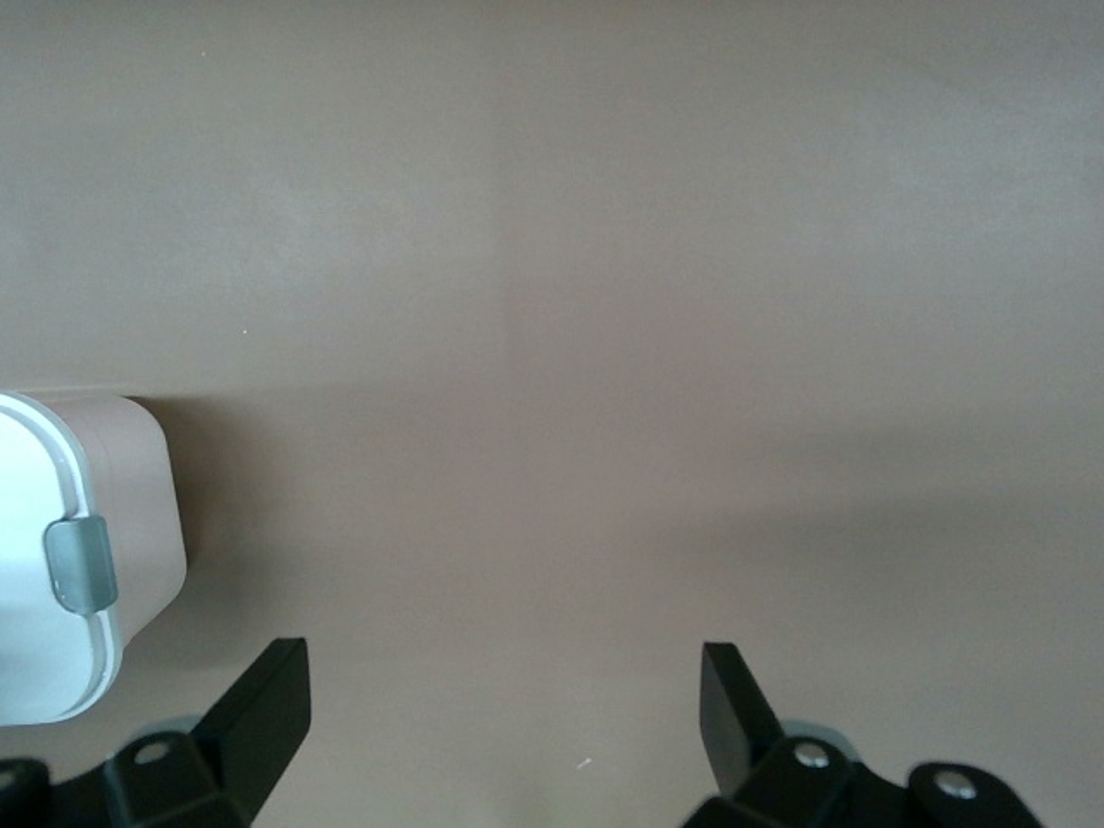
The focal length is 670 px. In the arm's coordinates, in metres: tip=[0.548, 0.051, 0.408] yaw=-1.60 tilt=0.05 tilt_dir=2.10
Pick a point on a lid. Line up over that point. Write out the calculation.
Lid: at (59, 633)
Going straight down, the gripper lands at: (560, 418)
Error right in the image ≈ -0.333 m
Error up in the image ≈ -0.121 m
Image right, in the arm's axes = (cos(yaw), sin(yaw)) = (cos(-1.60), sin(-1.60)) = (-0.029, -1.000)
Image up, in the arm's axes = (-sin(yaw), cos(yaw)) = (1.000, -0.029)
Move = error right · image right + error up · image up = -0.333 · (-0.029, -1.000) + (-0.121) · (1.000, -0.029) = (-0.111, 0.337) m
Goal = tip + move = (0.548, 0.051) + (-0.111, 0.337) = (0.437, 0.388) m
Length of the move = √((-0.111)² + 0.337²) = 0.355 m
Lined up before moving (within 0.02 m)? 0.355 ≥ 0.02, so no
